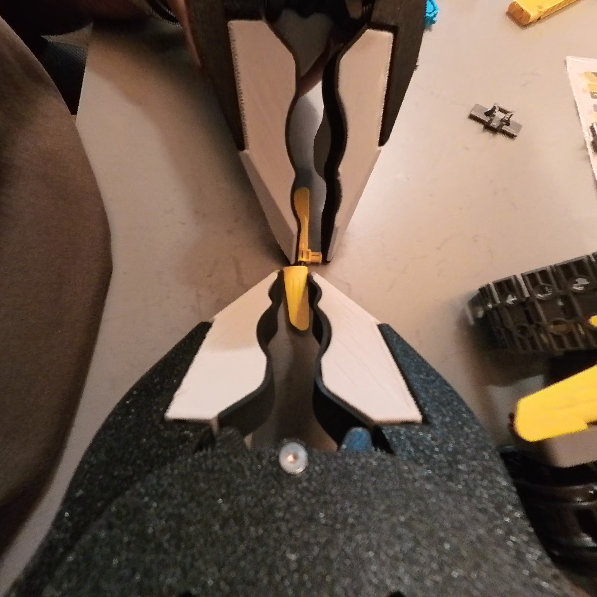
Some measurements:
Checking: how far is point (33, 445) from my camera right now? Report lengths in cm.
11.7 centimeters.
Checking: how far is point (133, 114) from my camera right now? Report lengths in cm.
17.9 centimeters.
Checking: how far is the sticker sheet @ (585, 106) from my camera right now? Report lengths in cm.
19.6 centimeters.
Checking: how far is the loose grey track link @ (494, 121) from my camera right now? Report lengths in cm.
18.6 centimeters.
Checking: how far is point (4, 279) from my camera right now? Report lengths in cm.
11.6 centimeters.
